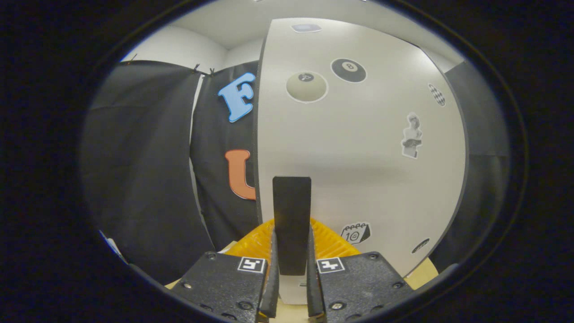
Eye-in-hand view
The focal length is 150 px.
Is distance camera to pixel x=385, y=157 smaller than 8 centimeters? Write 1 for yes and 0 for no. 0
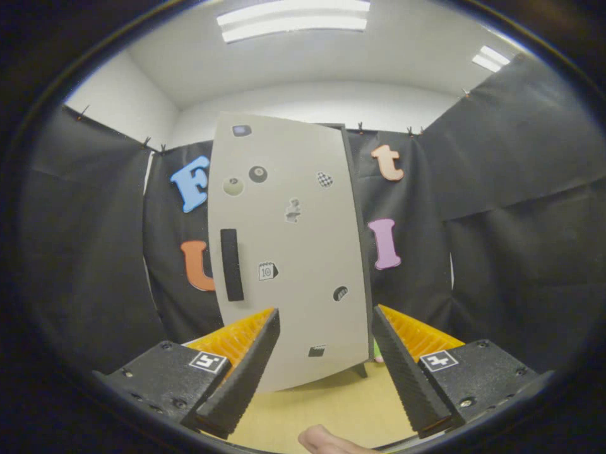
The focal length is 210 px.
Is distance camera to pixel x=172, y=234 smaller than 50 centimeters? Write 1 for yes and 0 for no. 0
